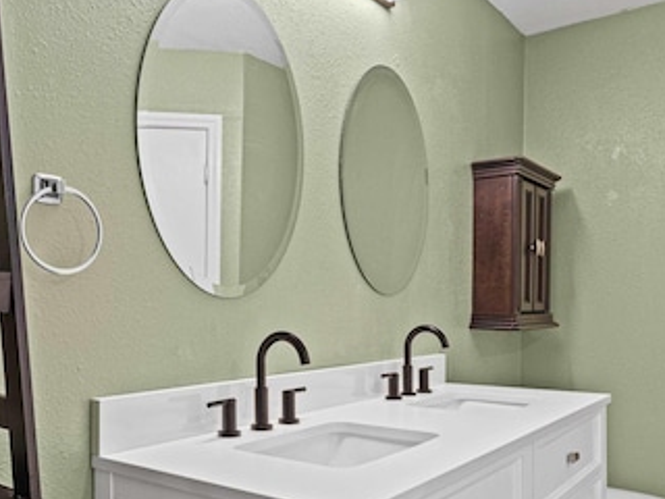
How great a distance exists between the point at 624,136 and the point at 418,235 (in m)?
1.27

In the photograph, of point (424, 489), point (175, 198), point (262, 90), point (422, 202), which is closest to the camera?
point (424, 489)

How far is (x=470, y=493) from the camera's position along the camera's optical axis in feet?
4.44

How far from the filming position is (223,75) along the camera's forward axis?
1.71 meters

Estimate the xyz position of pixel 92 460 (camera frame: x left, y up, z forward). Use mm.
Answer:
(446, -392, 1295)

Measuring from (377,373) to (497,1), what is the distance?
1788 mm

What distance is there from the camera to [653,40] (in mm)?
3262

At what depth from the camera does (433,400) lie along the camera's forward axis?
2.19 m

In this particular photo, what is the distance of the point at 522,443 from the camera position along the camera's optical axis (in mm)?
1596

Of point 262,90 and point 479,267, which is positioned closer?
point 262,90

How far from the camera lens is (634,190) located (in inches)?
128

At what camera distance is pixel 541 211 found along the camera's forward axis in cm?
314

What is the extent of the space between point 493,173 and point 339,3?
103 centimetres

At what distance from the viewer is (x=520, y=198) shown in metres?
2.90

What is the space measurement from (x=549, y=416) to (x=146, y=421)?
3.24 ft

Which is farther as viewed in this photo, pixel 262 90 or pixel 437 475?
pixel 262 90

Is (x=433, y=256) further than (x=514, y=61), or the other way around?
(x=514, y=61)

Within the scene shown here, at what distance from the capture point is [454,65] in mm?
2846

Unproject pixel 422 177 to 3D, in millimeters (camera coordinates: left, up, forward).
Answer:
(-297, 236, 2568)

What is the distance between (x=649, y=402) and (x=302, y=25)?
2183 mm

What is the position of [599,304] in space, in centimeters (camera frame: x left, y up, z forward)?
(-113, -25, 329)

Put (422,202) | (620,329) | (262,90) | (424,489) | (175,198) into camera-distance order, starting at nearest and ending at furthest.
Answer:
(424,489), (175,198), (262,90), (422,202), (620,329)

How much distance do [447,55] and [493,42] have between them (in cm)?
50
